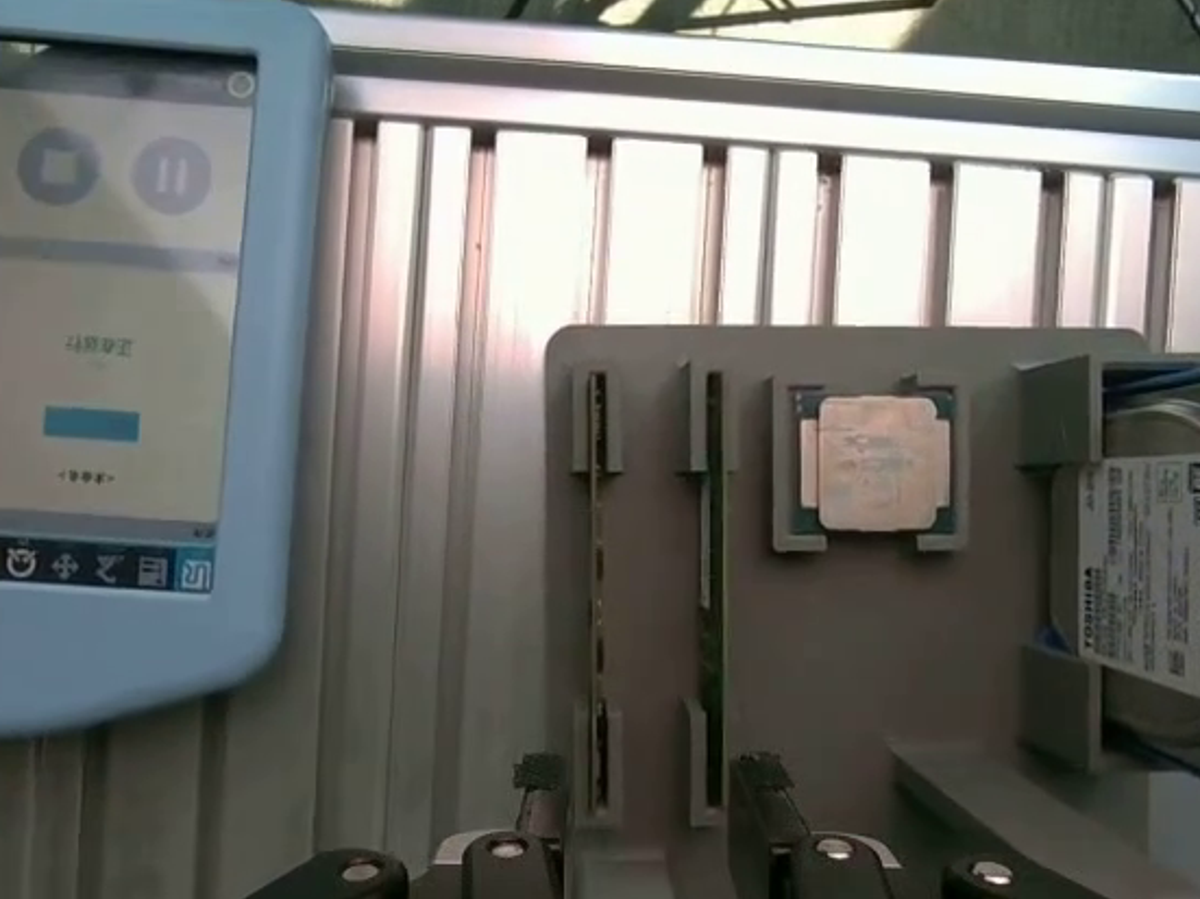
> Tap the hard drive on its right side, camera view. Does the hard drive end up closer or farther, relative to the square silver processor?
closer
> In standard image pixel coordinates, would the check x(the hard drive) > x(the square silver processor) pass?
yes
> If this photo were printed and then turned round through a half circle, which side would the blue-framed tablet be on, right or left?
right
